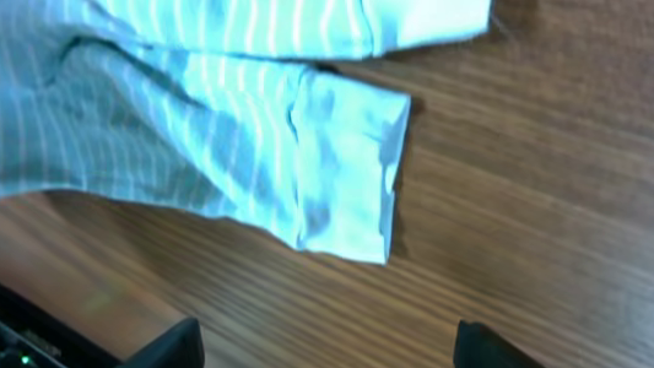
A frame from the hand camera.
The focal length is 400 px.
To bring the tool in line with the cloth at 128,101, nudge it left.
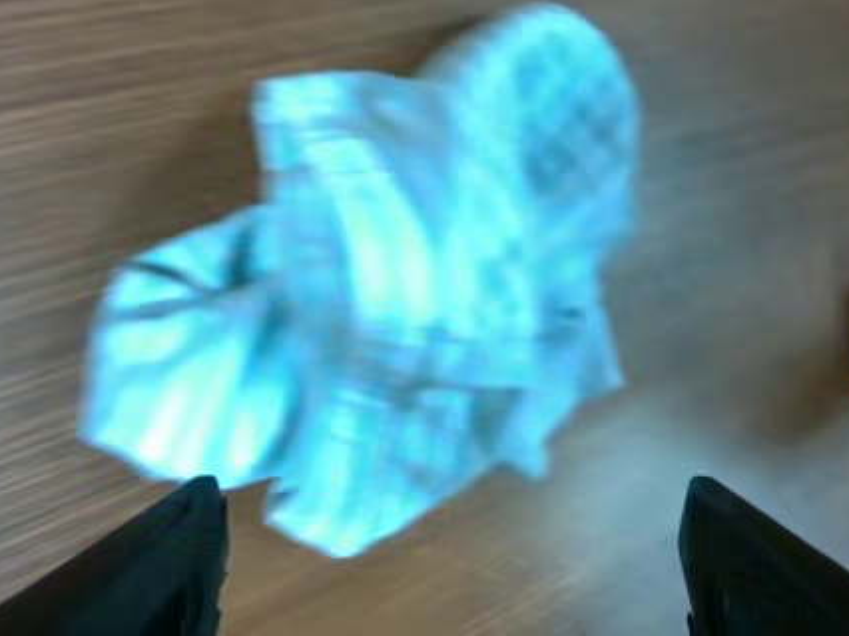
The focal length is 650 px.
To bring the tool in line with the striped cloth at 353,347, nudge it left.
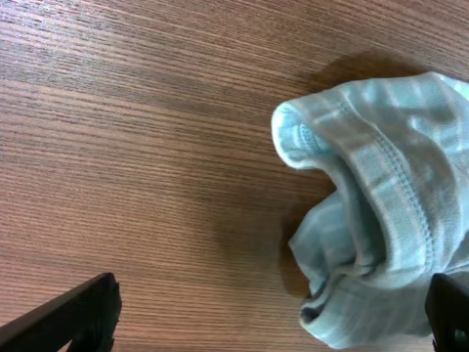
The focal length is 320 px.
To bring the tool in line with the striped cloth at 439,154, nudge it right.
